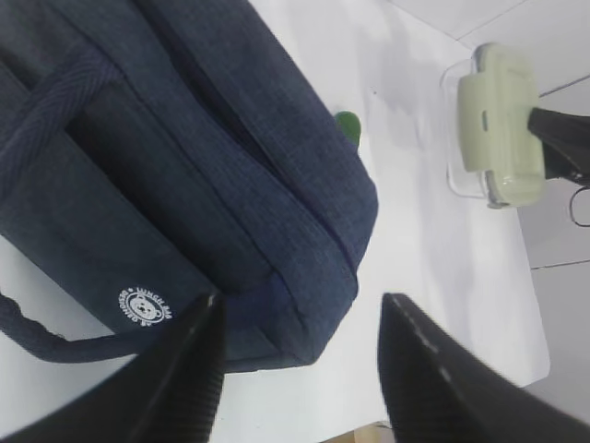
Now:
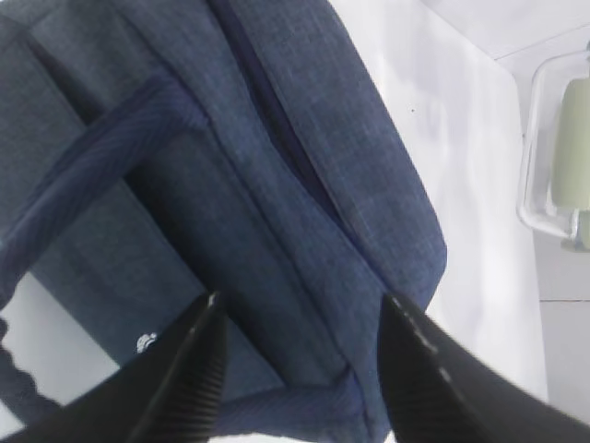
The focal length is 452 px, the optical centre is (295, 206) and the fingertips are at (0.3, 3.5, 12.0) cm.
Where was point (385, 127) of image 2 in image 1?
[300, 85]
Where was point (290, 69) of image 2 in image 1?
[207, 42]
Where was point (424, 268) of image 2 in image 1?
[355, 203]
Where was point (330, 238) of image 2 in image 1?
[255, 176]
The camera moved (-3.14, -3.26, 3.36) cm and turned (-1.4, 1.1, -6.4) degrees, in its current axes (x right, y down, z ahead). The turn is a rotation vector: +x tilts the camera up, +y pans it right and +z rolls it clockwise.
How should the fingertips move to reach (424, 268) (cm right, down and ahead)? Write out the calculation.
In image 1: (355, 203)
Lens distortion: small
With the camera's turn undone = (355, 203) rotated by (1.4, -1.1, 6.4) degrees = (347, 198)
Shift in x = 347 - 424 = -77 px
Pixels from centre = 347 - 295 = 52 px
Depth = (focal length * move right - pixels from centre * move ahead) / shift = (452 * (-3.14) - 52 * 3.36) / (-77) = (-1419.28 - 174.72) / (-77) = -1594 / (-77) = 20.7 cm
Right of the camera = (x - centre x) * depth / focal length = (424 - 295) * 20.7 / 452 = 5.9 cm
Down from the camera = (y - centre y) * depth / focal length = (268 - 206) * 20.7 / 452 = 2.8 cm
From the fingertips = (right, down, depth) - fingertips = (5.9, 2.8, 20.7) - (0.3, 3.5, 12.0) = (5.6, -0.7, 8.7) cm
Would closing now pinch that exact spot? no
